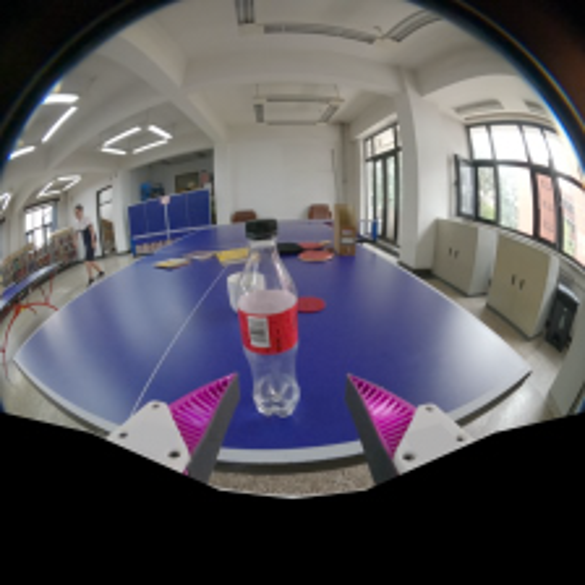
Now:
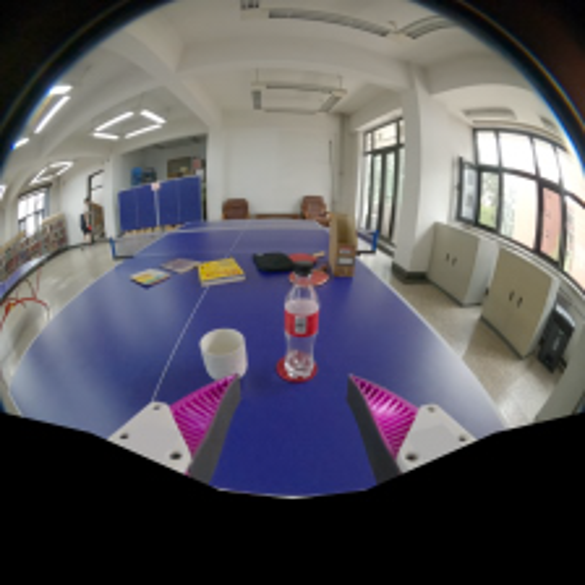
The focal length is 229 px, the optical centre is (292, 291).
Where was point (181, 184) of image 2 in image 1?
[190, 197]
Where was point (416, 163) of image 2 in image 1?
[413, 163]
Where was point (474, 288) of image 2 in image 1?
[477, 278]
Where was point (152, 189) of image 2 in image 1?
[162, 202]
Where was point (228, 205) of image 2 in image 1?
[237, 216]
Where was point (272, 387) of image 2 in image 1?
hidden
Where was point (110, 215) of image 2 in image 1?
[121, 230]
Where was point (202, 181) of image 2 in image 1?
[210, 194]
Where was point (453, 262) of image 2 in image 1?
[455, 255]
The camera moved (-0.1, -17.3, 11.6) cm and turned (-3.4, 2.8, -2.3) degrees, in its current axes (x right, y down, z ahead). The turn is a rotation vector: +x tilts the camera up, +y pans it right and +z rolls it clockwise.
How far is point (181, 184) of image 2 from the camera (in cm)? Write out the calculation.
Match in image 1: (190, 197)
Lens distortion: too large to triangulate
Depth by eye ≈ 554.8 cm
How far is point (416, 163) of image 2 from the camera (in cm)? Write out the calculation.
Match in image 1: (413, 163)
Lens distortion: too large to triangulate
Depth by eye ≈ 247.7 cm
